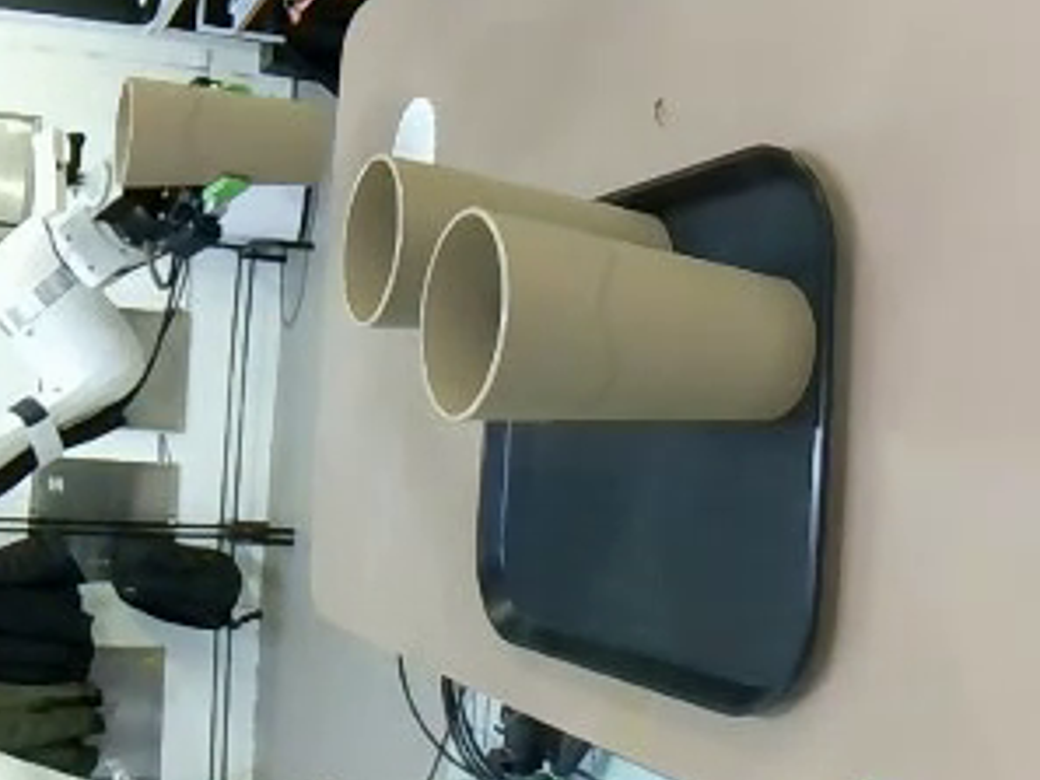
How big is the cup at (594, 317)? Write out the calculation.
True size ≈ 17.0 cm
Endpoints: (425, 311), (814, 325)
Size in pixels = √((814 − 425)² + (325 − 311)²) = 389 px
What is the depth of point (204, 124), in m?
0.961
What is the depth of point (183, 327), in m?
4.406
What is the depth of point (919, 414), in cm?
48.3
